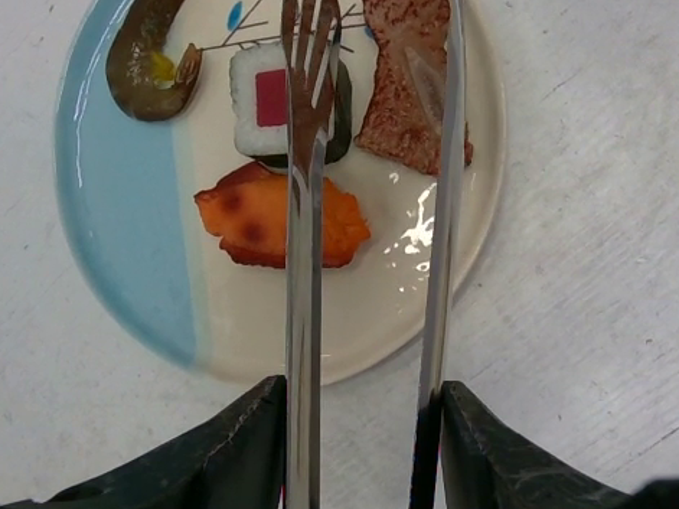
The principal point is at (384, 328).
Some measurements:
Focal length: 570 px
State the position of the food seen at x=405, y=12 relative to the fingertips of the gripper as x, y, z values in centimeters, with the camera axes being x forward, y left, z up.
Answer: (6.5, -1.4, 13.7)
